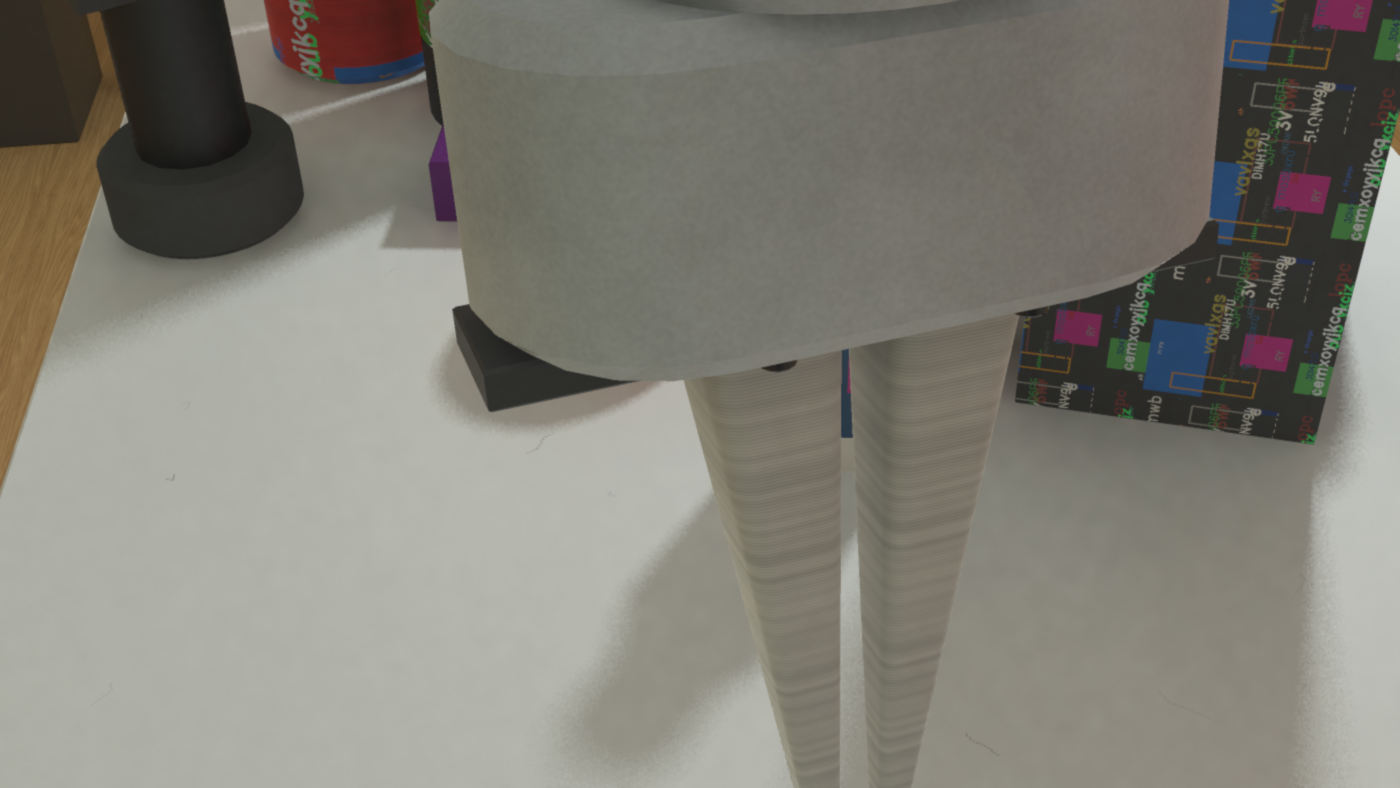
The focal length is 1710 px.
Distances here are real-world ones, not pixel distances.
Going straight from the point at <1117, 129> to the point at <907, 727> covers 10.7cm.
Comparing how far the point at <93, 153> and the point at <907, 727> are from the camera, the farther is the point at <93, 153>.
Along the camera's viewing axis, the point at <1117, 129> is 20.1cm out.
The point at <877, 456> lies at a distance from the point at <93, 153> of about 191.3cm.
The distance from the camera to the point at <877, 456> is 24.1cm.
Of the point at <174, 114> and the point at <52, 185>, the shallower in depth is the point at <174, 114>.
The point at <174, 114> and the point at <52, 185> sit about 136.2cm from each other.
